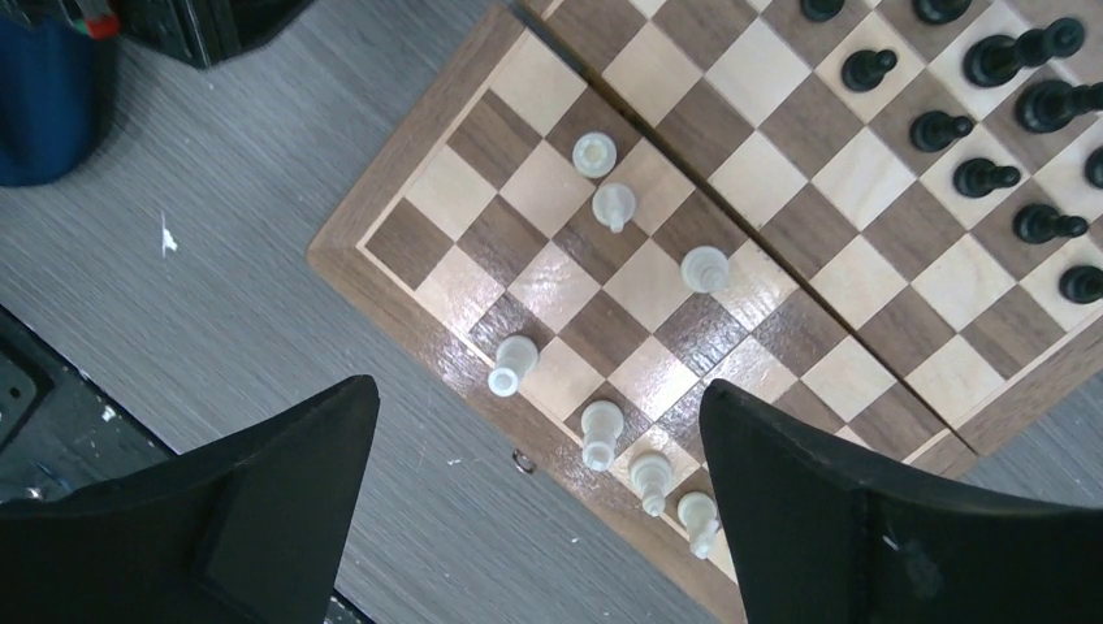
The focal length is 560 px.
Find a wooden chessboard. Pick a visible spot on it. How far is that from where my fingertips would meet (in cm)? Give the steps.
Where the fingertips would meet: at (533, 387), depth ≈ 14.9 cm
Wooden chessboard: at (465, 247), depth ≈ 25.1 cm
Forward = object depth - fingertip depth = 25.1 - 14.9 = 10.2 cm
Right of the fingertips ≈ -3.2 cm
Down from the fingertips ≈ -5.0 cm
Total distance = sqrt(forward^2 + right^2 + down^2) = sqrt(10.2^2 + (-3.2)^2 + (-5.0)^2) = 11.8 cm
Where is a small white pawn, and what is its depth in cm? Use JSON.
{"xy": [699, 520], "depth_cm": 25.7}
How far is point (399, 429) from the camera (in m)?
0.30
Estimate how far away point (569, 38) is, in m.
0.23
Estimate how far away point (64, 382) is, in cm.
31.8
